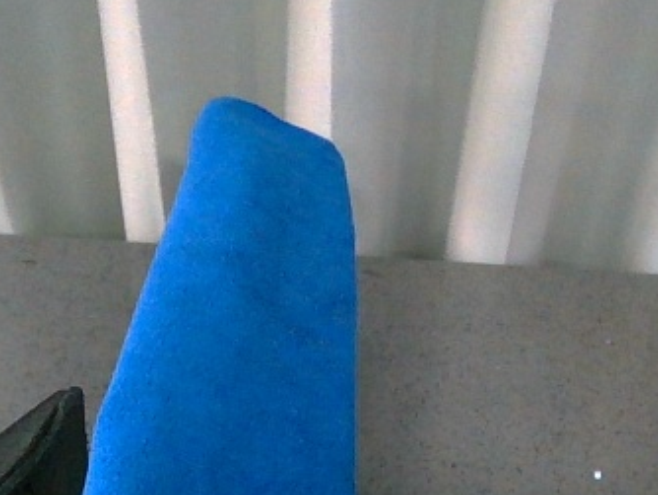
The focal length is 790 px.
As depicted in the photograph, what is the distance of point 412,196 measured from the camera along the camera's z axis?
2.238 feet

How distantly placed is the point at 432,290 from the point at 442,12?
0.717 feet

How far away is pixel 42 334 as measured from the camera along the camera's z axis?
571mm

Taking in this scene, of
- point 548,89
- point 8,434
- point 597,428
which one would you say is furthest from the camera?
point 548,89

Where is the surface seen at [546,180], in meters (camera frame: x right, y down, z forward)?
(0.180, -0.055, 0.650)

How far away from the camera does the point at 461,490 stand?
45.9 centimetres

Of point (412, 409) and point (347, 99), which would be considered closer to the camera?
point (412, 409)

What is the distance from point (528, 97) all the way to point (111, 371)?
14.42 inches

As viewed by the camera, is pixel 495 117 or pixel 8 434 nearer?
pixel 8 434

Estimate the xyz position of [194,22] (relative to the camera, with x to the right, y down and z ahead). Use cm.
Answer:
(-10.2, -17.0, 59.7)

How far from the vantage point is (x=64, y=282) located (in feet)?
2.070

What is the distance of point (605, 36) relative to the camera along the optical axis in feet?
1.946

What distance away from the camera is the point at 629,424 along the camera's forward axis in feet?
1.680

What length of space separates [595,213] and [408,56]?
22.1 cm

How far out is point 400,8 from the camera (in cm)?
58.8

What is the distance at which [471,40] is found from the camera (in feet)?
1.968

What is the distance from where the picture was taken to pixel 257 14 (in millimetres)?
606

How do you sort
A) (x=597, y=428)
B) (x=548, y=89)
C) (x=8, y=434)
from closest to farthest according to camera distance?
(x=8, y=434)
(x=597, y=428)
(x=548, y=89)

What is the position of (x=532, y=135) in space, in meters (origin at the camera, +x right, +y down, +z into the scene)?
(0.160, -0.088, 0.619)

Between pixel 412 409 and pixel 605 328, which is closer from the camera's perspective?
pixel 412 409

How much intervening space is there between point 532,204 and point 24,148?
0.432 m

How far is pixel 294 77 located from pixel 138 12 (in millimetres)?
126

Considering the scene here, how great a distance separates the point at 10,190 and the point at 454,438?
1.412ft
